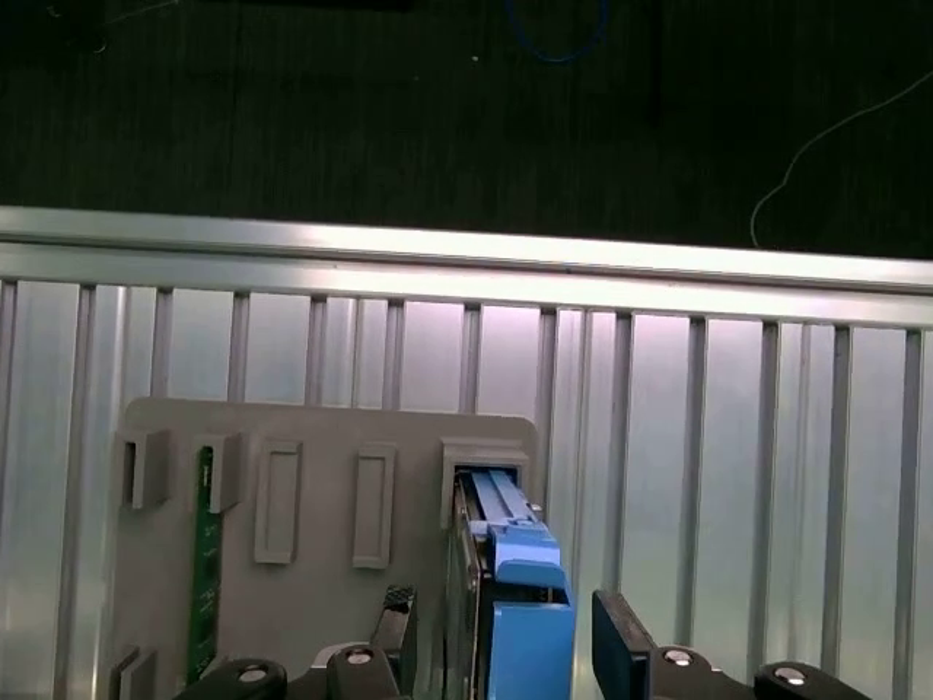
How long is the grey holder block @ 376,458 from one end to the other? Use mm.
59mm
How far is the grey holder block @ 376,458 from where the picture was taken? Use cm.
28.1cm
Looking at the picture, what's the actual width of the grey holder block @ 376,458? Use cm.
1.7cm
